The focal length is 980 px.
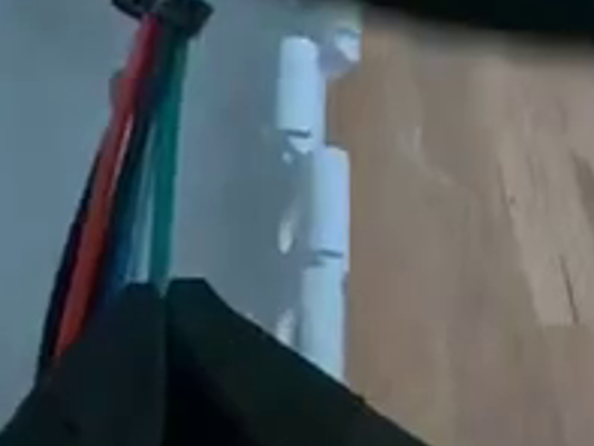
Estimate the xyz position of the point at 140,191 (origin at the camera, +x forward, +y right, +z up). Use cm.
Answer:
(13.3, -2.2, 0.4)

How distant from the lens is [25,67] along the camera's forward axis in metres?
0.157

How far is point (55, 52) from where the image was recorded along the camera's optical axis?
159 mm

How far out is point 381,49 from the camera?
0.175 meters

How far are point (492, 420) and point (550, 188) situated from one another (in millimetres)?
40

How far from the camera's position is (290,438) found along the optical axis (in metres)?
0.072

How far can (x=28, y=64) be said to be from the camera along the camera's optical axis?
15.7 centimetres

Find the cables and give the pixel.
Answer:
(134, 170)

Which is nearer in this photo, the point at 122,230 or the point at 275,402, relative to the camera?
the point at 275,402

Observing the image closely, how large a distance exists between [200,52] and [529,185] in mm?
58

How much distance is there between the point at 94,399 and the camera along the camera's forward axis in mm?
74

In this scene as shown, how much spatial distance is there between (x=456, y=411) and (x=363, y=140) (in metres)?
0.045

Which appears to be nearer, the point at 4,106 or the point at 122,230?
the point at 122,230

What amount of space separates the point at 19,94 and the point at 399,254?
6.6 cm

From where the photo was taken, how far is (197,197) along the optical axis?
0.516 ft

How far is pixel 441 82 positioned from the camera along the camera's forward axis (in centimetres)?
17.6

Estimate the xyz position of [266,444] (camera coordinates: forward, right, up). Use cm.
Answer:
(7.2, -0.3, -1.6)
